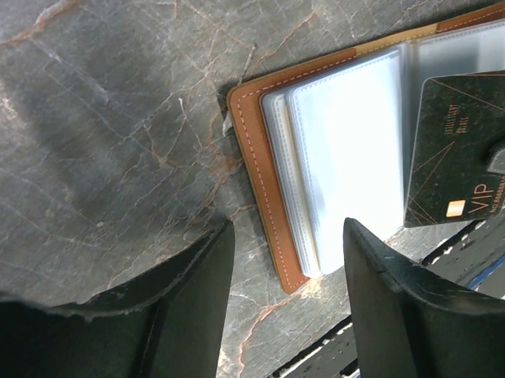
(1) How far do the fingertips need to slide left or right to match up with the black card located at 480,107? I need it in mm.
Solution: About 85 millimeters to the right, I think.
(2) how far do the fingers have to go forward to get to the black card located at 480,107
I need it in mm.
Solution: Approx. 42 millimeters.
